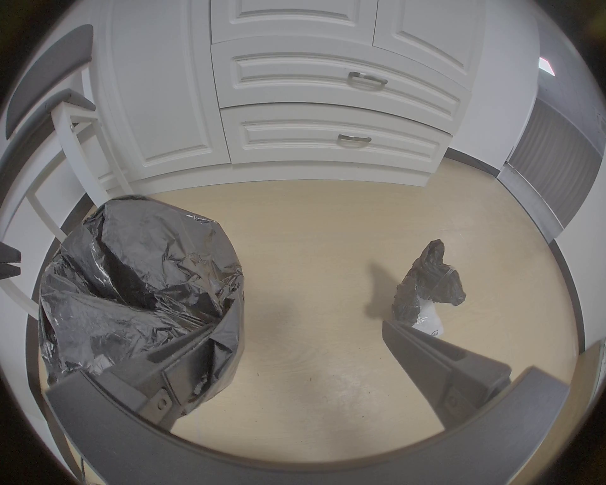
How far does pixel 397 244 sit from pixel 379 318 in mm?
220

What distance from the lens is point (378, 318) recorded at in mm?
298

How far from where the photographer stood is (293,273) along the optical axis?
13.98 inches

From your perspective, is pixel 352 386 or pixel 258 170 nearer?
pixel 352 386

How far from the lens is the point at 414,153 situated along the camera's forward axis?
484mm

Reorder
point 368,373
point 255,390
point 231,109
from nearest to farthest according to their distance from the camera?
1. point 255,390
2. point 368,373
3. point 231,109

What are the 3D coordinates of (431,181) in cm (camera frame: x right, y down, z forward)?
(65.8, -31.9, 67.8)

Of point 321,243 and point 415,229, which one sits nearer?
point 321,243

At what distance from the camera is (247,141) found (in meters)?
0.437

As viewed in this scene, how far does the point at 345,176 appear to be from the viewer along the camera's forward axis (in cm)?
57.6

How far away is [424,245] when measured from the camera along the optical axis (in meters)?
0.419

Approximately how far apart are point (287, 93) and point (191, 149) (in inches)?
13.67

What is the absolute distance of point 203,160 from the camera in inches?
18.12

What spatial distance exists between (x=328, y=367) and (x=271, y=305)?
15.7 cm

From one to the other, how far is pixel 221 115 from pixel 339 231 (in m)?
0.469

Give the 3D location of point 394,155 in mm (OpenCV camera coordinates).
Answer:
(327, -314, 495)

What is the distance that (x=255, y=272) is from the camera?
353 mm

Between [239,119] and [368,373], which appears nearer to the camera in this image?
[368,373]

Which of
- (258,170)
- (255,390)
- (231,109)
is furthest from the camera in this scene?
(258,170)

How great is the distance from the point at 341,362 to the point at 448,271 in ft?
0.766

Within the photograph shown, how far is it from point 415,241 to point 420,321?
0.272 m

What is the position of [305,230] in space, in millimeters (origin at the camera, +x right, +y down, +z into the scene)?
(8, -34, 432)

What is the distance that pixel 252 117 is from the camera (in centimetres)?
38.0
